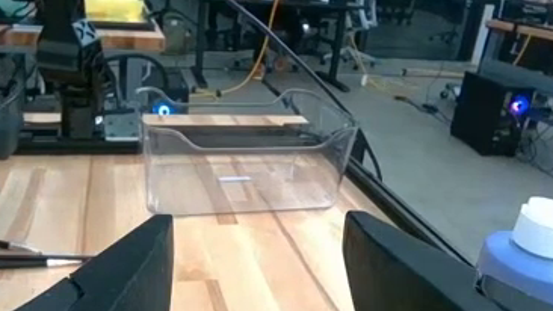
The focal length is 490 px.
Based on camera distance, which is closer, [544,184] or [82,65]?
[82,65]

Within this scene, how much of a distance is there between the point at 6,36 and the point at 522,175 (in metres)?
2.920

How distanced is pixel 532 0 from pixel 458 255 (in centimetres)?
343.6

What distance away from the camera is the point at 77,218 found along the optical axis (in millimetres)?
523

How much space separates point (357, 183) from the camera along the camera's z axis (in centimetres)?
68.7

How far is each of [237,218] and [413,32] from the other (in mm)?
4581

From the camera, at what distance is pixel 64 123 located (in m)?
0.660

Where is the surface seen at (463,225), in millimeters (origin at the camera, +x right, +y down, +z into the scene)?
(875, 334, 2420)

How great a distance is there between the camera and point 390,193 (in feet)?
2.094

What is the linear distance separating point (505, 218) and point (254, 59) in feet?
8.686

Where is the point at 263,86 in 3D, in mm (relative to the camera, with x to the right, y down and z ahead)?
(-113, -547, 3938)

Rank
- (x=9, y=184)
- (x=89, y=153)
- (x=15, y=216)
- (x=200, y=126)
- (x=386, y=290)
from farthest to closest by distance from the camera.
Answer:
(x=200, y=126) → (x=89, y=153) → (x=9, y=184) → (x=15, y=216) → (x=386, y=290)

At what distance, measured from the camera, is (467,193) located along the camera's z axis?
9.139ft

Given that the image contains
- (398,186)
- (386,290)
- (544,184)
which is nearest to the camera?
(386,290)

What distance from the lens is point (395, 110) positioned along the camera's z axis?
4.145 meters

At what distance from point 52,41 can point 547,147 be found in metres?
3.747

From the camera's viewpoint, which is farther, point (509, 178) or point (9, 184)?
point (509, 178)

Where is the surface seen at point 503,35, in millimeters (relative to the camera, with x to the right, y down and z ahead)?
(1614, -859, 3695)

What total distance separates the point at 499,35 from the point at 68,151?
3.672 m

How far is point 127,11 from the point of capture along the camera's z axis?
185.3 centimetres

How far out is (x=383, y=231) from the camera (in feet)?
0.315

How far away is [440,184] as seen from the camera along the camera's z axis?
9.437 feet
